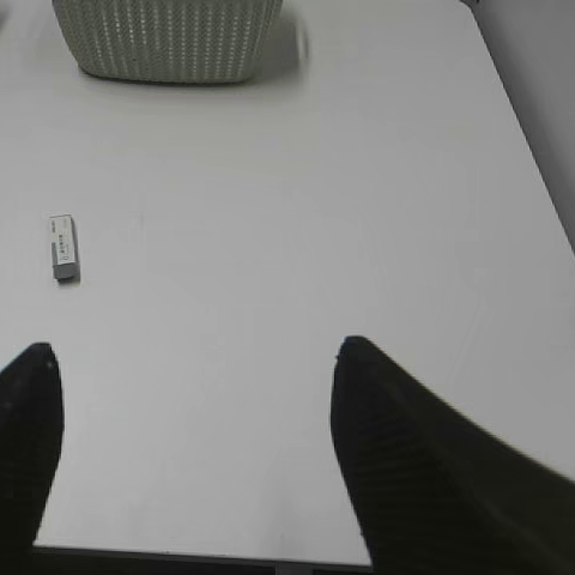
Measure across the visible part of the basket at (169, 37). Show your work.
Actual span ≈ 17.1 cm
Edge pixels: (66, 42), (264, 42)
Span in pixels = 264 - 66 = 198 px
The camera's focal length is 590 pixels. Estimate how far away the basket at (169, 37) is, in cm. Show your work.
Depth = focal length * actual span / span in pixels = 590 * 17.1 / 198 = 51.0 cm
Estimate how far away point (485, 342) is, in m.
0.386
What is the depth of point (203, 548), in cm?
30.7
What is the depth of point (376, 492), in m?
0.099
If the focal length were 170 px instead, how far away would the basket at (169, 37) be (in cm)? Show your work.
Depth = focal length * actual span / span in pixels = 170 * 17.1 / 198 = 14.7 cm
